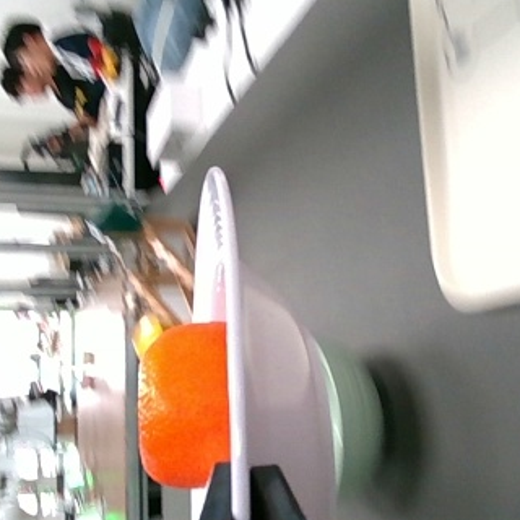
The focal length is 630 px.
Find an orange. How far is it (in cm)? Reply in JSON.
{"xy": [182, 390], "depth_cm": 19.1}
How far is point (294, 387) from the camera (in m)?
0.17
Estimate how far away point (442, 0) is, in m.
0.43
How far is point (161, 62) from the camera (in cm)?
116.9
